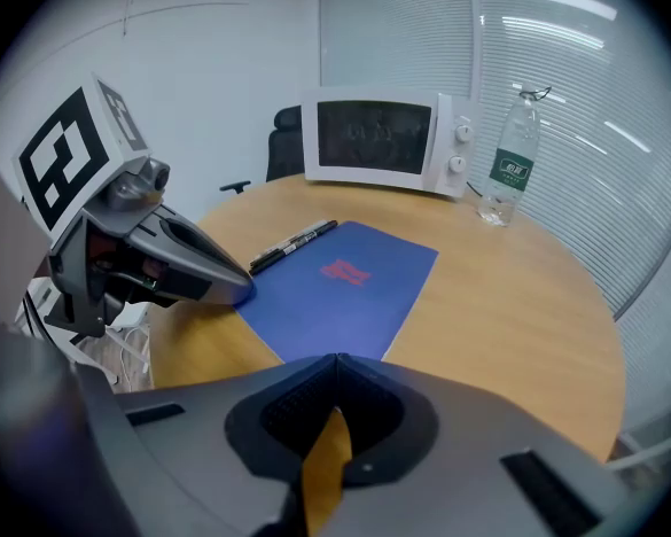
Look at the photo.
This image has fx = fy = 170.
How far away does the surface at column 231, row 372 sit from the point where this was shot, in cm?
about 10.4 cm

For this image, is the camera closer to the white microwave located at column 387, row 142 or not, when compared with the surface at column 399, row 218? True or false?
false

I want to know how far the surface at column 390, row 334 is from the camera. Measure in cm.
about 12.8 cm

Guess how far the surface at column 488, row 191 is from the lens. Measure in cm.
about 30.2 cm

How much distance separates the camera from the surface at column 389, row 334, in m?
about 0.128 m

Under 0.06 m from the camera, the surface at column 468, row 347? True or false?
false

